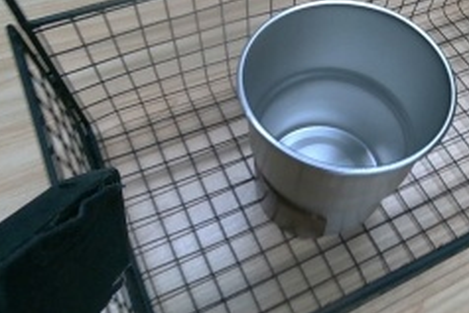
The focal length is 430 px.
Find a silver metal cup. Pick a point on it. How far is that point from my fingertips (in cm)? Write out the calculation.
Where the fingertips would meet: at (328, 186), depth ≈ 11.4 cm
Silver metal cup: at (345, 81), depth ≈ 20.6 cm
Ahead = object depth - fingertip depth = 20.6 - 11.4 = 9.2 cm
Right of the fingertips ≈ 1.6 cm
Down from the fingertips ≈ -4.4 cm
Distance = √(ahead² + right² + down²) = √(9.2² + 1.6² + (-4.4)²) = 10.3 cm
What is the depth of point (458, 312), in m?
0.201
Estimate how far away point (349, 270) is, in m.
0.206
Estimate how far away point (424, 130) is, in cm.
17.4
